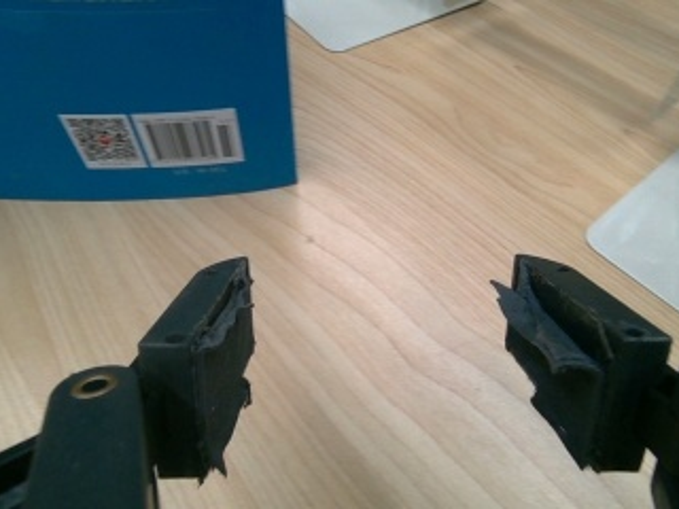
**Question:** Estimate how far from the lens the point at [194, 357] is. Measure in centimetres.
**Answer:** 6.7 centimetres

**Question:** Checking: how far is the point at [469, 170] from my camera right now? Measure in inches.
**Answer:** 9.1 inches

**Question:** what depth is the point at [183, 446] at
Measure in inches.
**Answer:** 2.7 inches

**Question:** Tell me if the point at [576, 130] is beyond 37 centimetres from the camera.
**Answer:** no

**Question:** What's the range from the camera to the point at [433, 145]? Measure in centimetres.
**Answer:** 24.1 centimetres

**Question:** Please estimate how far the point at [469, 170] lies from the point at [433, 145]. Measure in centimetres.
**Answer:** 2.4 centimetres

